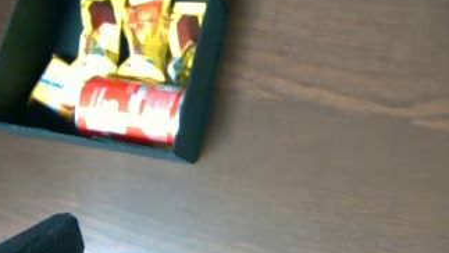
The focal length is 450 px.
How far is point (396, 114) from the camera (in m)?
0.49
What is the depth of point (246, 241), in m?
0.46
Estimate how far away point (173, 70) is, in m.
0.48
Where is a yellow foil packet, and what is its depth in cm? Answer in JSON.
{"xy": [148, 9], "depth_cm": 49.1}
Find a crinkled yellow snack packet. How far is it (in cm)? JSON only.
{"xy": [95, 63], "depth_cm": 47.3}
